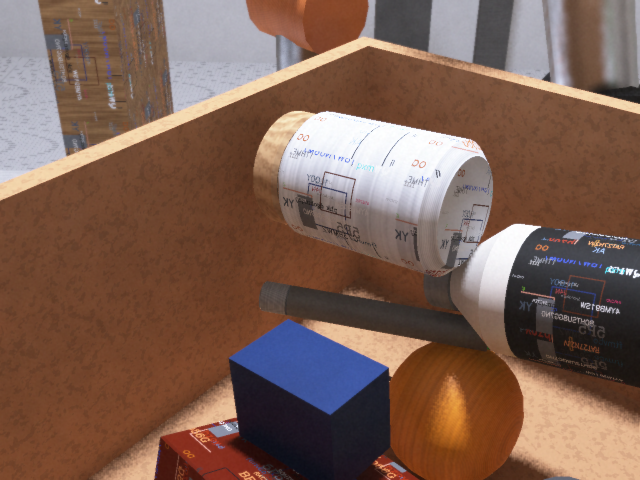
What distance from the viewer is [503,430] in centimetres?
36.6

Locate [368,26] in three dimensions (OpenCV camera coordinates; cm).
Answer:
(21.2, -93.5, 345.5)

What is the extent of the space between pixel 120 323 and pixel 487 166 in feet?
0.619

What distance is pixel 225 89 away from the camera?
329.2cm

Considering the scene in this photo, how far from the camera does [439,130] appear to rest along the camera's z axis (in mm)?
462

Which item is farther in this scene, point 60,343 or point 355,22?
point 355,22

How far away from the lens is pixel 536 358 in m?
0.334

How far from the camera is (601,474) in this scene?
40.7 centimetres

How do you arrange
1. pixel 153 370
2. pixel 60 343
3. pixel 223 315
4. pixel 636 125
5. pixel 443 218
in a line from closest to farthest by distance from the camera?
pixel 443 218 < pixel 60 343 < pixel 636 125 < pixel 153 370 < pixel 223 315

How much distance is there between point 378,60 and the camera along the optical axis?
0.469 metres

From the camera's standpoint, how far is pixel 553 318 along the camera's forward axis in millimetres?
315

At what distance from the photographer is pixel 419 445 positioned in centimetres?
36.7

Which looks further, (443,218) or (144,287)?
(144,287)

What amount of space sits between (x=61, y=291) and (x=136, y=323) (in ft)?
0.176

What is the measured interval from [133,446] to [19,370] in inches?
3.92

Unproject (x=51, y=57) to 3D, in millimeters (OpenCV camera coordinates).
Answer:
(-476, -323, 1399)

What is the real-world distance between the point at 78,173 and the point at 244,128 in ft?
0.333
